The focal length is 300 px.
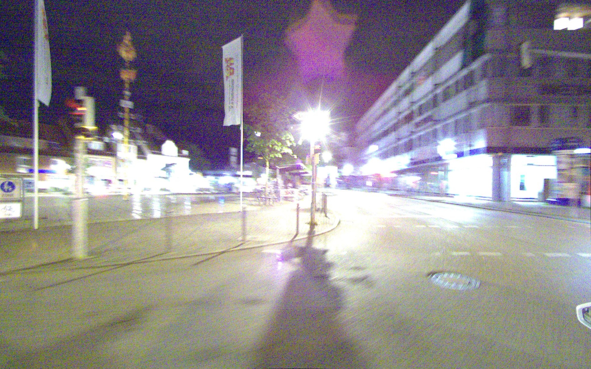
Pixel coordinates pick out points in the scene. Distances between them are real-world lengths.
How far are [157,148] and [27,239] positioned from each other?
59002mm

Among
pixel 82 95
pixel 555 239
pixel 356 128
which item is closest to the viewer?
pixel 82 95

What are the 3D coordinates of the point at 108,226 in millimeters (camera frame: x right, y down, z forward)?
(-5789, 1165, 9281)

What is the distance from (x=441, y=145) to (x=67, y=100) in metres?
29.8

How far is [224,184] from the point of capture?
39.7m

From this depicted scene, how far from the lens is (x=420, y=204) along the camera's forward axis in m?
18.7

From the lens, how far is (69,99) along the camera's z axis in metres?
6.01

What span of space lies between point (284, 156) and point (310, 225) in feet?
56.7

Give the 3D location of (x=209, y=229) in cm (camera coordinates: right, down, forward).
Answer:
(-260, 122, 894)

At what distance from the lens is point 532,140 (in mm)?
22551

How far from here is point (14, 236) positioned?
7.75 meters

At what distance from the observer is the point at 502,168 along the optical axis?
23.7 m

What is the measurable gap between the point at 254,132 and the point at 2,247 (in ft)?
40.4

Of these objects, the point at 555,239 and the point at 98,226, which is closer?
the point at 555,239

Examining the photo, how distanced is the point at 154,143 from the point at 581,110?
6449 centimetres

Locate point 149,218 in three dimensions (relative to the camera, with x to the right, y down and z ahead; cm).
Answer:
(-535, 110, 1092)

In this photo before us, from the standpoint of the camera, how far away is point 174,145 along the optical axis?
67.0m

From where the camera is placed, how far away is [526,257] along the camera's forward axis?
19.7 ft

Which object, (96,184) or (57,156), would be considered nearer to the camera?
(57,156)

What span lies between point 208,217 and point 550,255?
32.2 ft

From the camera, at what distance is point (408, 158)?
123 feet

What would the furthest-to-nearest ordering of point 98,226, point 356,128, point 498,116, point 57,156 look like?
1. point 356,128
2. point 57,156
3. point 498,116
4. point 98,226
